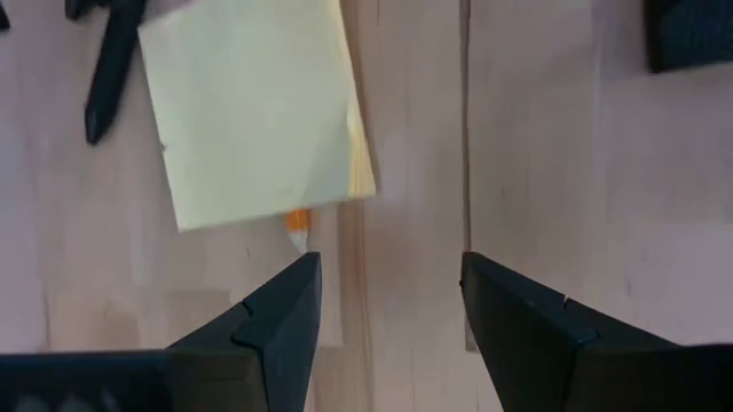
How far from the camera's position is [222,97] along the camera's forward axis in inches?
5.45

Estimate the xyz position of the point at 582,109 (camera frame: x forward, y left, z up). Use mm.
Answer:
(117, -69, 30)

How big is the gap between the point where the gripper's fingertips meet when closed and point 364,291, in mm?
30

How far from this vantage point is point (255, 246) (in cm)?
14.1

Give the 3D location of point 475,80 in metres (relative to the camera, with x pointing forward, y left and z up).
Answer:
(0.122, -0.036, 0.041)

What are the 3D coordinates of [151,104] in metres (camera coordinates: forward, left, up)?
(0.144, 0.083, 0.039)

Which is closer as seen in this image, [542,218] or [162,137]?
[542,218]

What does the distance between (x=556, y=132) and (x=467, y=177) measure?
0.03 meters

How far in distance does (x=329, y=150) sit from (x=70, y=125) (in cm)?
11.1

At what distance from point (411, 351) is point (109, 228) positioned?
130mm

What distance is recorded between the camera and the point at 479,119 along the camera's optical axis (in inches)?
4.83

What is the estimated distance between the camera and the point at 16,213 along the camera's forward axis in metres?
0.16

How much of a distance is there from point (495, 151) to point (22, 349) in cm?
21.6

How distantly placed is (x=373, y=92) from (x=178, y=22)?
0.08 metres

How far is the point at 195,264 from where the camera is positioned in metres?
0.15

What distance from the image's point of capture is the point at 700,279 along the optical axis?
114 millimetres

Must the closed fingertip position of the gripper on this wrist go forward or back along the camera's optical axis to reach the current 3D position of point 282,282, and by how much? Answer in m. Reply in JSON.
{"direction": "back", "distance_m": 0.026}

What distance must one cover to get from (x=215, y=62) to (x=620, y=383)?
14.8 centimetres

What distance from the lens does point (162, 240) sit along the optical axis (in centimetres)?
14.8

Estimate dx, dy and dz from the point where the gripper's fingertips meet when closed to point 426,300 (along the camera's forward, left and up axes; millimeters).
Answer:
(21, -11, -15)

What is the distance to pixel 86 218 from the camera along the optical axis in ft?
0.50

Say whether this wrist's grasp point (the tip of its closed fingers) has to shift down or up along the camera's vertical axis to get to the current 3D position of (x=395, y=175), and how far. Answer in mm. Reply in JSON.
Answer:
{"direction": "up", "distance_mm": 29}

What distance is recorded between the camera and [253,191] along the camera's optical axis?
0.14 metres

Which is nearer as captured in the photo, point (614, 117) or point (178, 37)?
point (614, 117)
